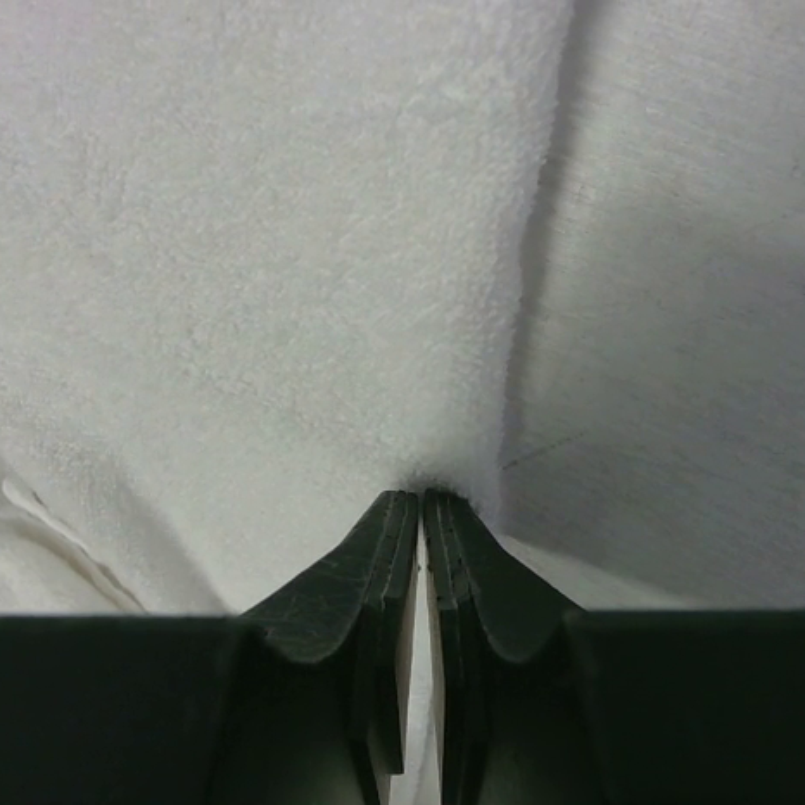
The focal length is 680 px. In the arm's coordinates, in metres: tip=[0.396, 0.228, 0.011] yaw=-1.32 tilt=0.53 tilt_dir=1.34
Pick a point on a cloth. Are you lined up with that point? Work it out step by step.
Cloth: pixel (220, 259)
Spot straight below the gripper: (409, 497)
Offset right in the image ≈ -0.043 m
Offset up in the image ≈ 0.047 m
Image right, in the arm's axes = (cos(yaw), sin(yaw)) = (cos(-1.32), sin(-1.32)) = (0.248, -0.969)
Image up, in the arm's axes = (-sin(yaw), cos(yaw)) = (0.969, 0.248)
Move = offset right × image right + offset up × image up = -0.043 × (0.248, -0.969) + 0.047 × (0.969, 0.248) = (0.035, 0.053) m
New position = tip + move = (0.396, 0.228) + (0.035, 0.053) = (0.431, 0.281) m
Length of the move = √(0.035² + 0.053²) = 0.064 m
Lined up (within 0.02 m)? 0.064 ≥ 0.02, so no
